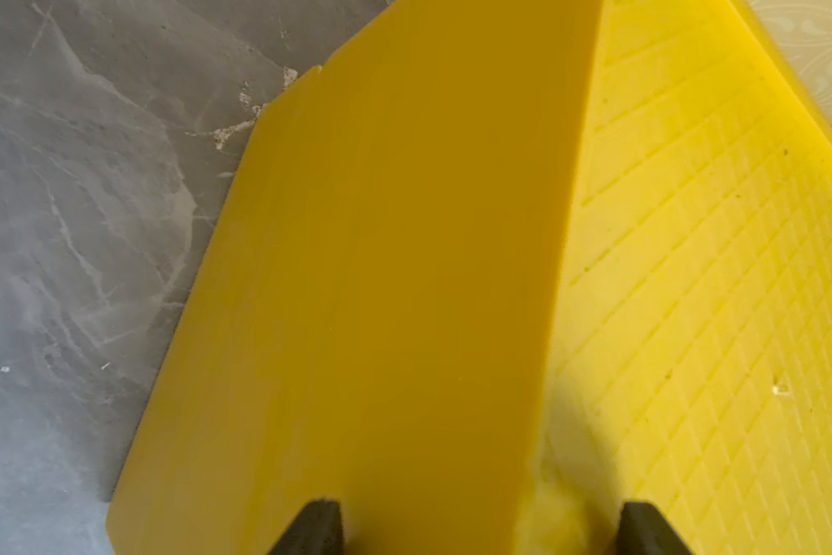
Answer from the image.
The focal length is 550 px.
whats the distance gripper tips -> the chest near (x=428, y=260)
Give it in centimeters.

Something like 4.8cm.

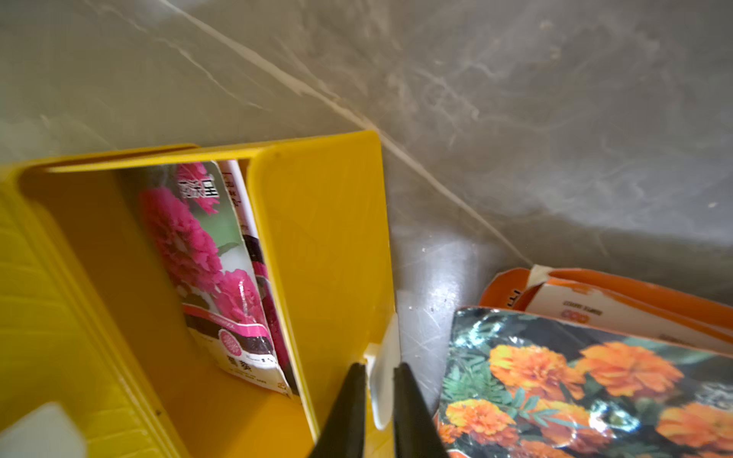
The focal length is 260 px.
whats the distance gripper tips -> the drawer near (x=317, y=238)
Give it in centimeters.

Something like 5.4cm.

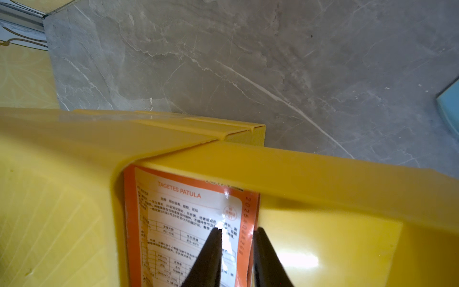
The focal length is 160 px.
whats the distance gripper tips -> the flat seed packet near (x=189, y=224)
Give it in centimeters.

Something like 3.8cm.

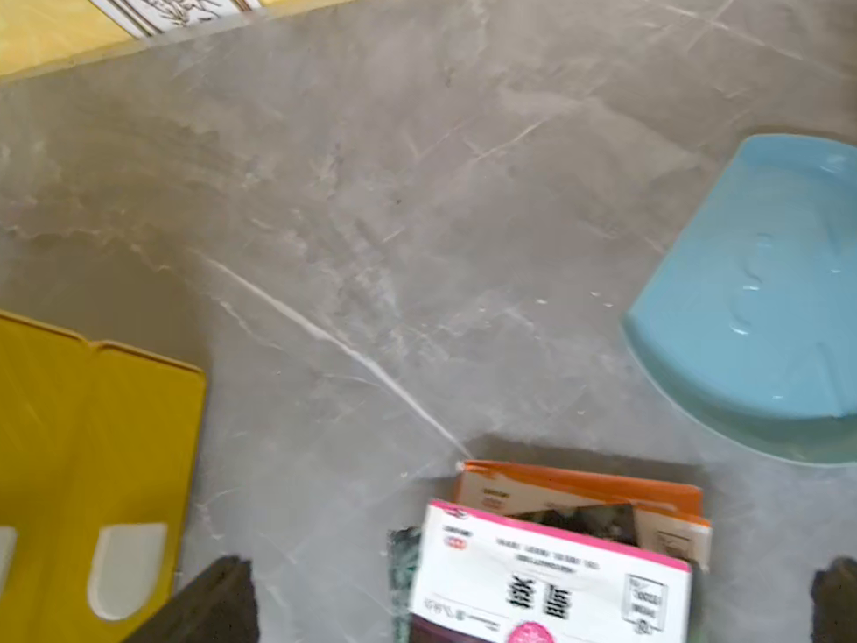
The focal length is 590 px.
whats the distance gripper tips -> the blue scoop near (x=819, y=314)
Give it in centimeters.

Something like 23.4cm.

